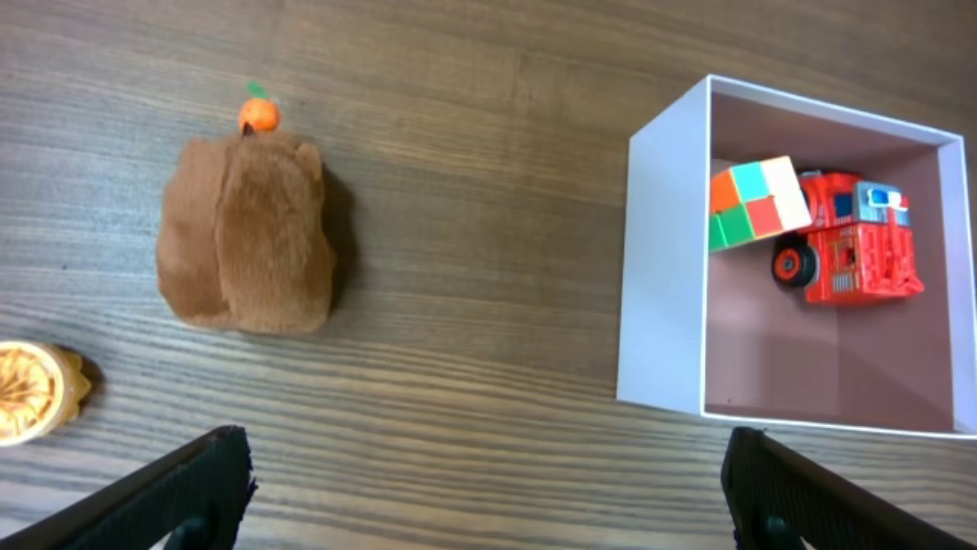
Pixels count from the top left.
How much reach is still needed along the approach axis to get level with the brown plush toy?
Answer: ~5.1 inches
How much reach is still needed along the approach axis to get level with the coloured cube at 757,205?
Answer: ~9.4 inches
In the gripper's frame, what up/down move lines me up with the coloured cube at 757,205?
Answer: down by 1.1 inches
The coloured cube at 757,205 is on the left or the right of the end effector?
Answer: right
